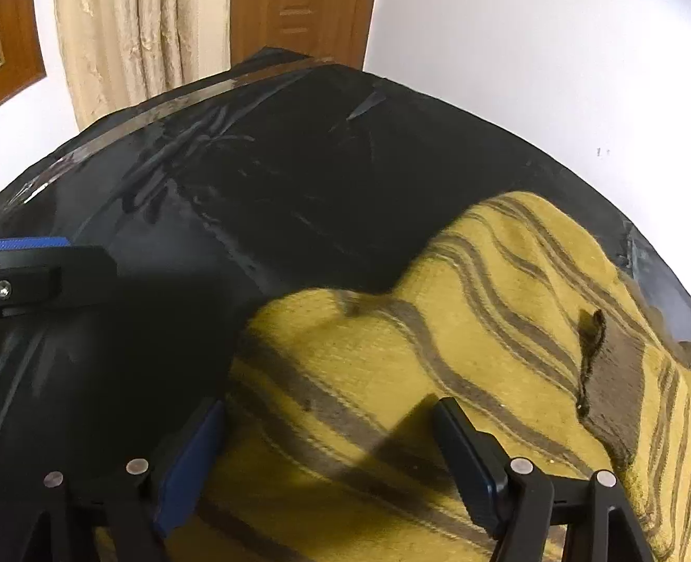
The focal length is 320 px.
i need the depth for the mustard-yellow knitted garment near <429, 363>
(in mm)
116

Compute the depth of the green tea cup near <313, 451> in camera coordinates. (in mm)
not in view

